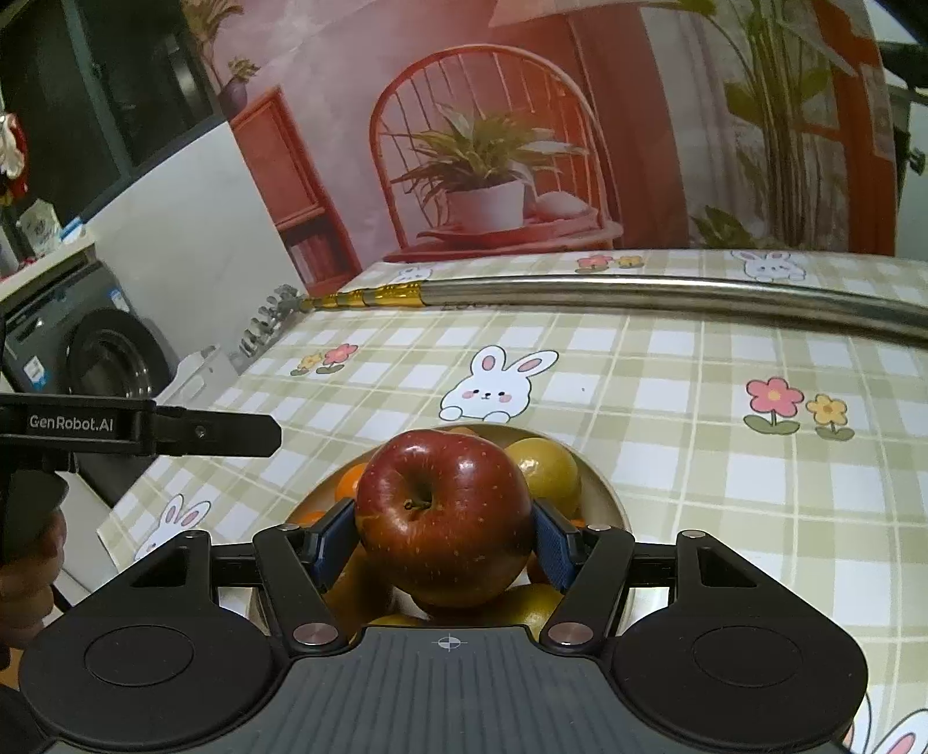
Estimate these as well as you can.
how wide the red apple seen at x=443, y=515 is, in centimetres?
5.2 centimetres

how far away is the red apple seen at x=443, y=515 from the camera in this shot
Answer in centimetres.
11.7 centimetres

